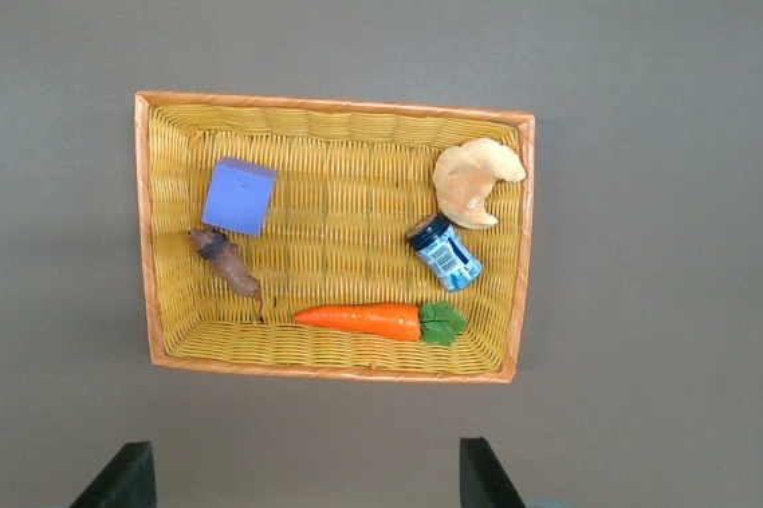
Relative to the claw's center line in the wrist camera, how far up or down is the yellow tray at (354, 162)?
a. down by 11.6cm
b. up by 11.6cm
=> b
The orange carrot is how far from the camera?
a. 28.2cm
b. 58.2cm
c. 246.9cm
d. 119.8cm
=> b
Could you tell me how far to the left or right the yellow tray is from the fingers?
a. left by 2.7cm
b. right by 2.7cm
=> b
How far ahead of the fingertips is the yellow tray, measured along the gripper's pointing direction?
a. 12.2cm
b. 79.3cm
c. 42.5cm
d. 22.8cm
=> c
